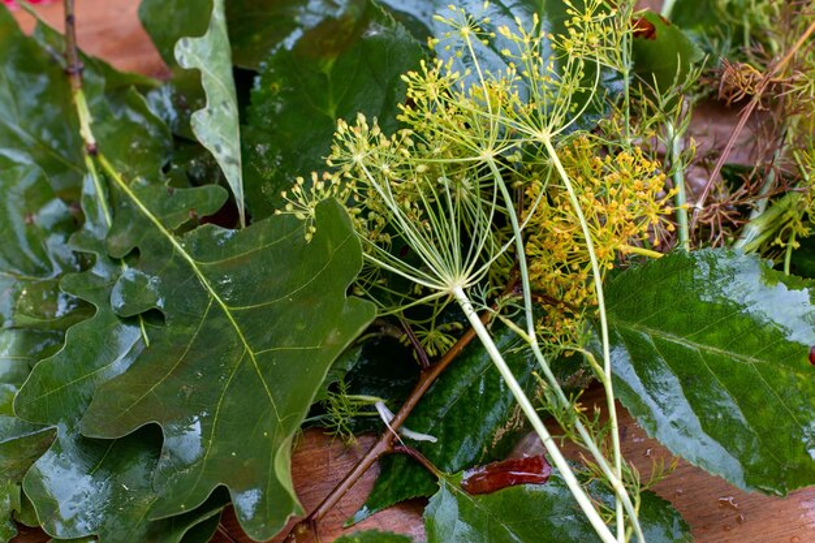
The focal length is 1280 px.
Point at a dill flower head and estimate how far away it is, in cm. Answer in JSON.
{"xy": [609, 219], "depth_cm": 31.4}
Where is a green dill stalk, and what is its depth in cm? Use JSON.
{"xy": [678, 184], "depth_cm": 34.8}
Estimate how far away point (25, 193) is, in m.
0.403
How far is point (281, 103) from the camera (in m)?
0.384
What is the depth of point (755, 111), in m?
0.402
